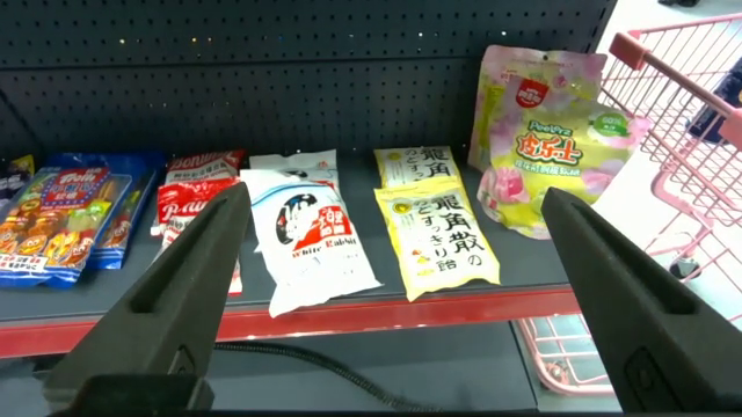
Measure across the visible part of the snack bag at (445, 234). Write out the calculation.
Real size ≈ 11.8 cm
Edges: (395, 250), (477, 224)
Size in pixels = √((477 − 395)² + (250 − 224)²) = 86 px
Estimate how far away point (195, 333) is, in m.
0.089
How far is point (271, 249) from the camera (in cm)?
47.9
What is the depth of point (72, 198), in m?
0.528
